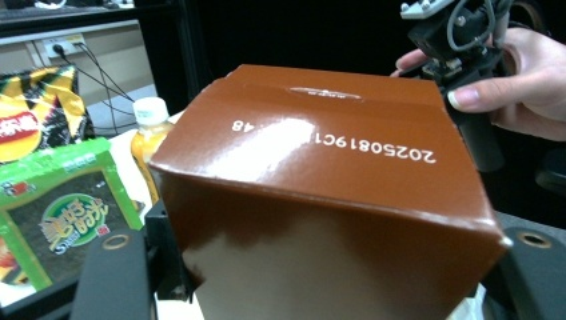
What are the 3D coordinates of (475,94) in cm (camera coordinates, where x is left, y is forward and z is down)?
(-12.7, 18.9, -4.4)

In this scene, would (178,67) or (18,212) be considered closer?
(18,212)

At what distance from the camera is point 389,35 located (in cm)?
98.2

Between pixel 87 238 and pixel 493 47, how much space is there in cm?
39.2

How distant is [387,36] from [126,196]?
97.0 cm

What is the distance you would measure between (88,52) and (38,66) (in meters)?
0.209

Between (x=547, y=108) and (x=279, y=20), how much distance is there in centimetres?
105.4

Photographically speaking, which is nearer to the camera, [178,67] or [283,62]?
[283,62]

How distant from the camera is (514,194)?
99.4cm

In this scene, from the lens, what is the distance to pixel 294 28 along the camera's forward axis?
1100 millimetres

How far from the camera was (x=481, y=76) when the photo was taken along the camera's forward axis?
20.0cm

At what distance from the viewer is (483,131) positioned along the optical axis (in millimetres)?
251

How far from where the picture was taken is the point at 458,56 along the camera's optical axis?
204 mm

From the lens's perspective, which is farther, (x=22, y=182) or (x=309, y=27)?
(x=309, y=27)

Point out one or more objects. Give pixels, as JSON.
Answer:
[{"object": "carton", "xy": [321, 186]}]

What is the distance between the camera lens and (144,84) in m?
1.669

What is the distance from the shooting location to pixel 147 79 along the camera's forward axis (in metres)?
1.669

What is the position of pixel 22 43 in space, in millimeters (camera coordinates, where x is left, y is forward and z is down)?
(1085, 1197, -486)
